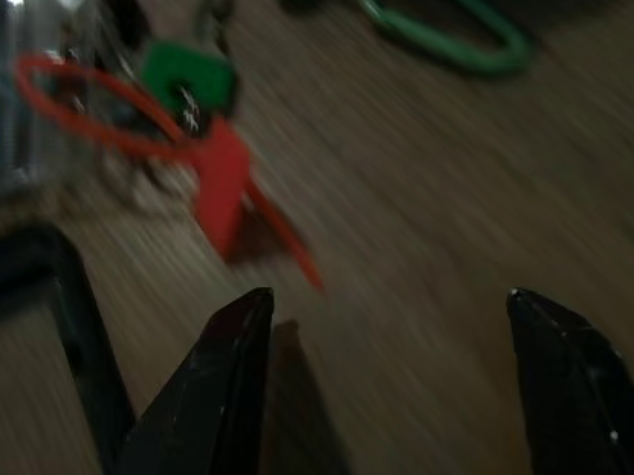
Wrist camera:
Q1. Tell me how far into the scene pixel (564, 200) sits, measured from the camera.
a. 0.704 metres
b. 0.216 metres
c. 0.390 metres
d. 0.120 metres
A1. d

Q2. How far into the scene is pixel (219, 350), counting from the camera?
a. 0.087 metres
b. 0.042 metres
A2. a

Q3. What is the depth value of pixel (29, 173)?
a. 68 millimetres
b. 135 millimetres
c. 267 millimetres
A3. b

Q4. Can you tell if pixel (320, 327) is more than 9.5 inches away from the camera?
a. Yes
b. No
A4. b

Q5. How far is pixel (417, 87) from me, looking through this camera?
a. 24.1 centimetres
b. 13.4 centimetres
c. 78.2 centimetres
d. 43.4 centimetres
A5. b

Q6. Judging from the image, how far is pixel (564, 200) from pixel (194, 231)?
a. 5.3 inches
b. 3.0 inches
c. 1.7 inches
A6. b

